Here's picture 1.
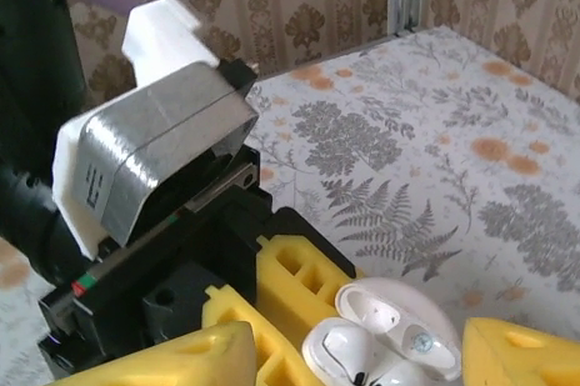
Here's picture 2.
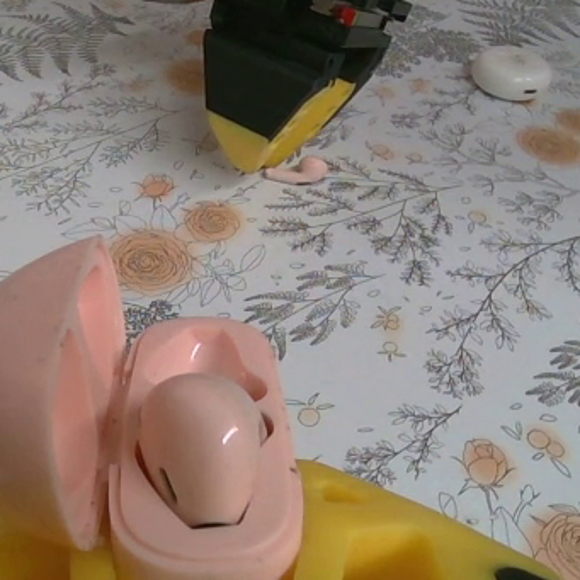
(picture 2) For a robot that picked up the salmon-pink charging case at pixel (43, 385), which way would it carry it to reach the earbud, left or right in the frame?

right

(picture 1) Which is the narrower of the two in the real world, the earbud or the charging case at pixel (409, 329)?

the earbud

